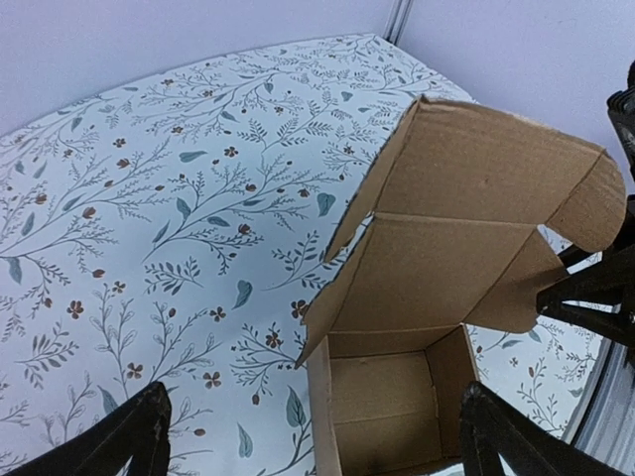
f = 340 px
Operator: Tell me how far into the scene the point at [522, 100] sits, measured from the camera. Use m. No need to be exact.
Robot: 0.55
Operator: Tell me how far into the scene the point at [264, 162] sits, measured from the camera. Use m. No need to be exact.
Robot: 0.37
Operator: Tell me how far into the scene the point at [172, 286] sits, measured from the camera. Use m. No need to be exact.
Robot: 0.27
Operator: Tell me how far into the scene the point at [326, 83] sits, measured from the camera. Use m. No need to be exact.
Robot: 0.50
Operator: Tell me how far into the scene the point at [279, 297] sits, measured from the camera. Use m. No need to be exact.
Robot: 0.28
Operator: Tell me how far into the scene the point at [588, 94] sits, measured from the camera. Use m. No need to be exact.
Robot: 0.44
